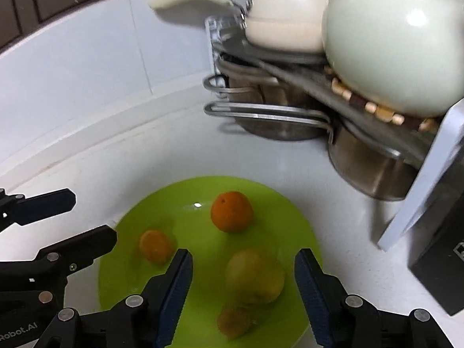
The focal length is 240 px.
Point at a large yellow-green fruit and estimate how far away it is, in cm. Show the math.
Position in the image: (254, 276)
Endpoints: (225, 276), (285, 276)
Apparent span = 285 - 225 = 60 px
Physical span: about 4.7 cm
Depth = focal length * physical span / apparent span = 240 * 4.7 / 60 = 18.8 cm
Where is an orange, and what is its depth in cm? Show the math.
Position in the image: (232, 211)
Endpoints: (210, 212), (253, 212)
Apparent span = 253 - 210 = 43 px
Physical span: about 4.2 cm
Depth = focal length * physical span / apparent span = 240 * 4.2 / 43 = 23.4 cm
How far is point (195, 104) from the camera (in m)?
0.456
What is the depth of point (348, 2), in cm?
13.3
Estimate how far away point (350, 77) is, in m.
0.176
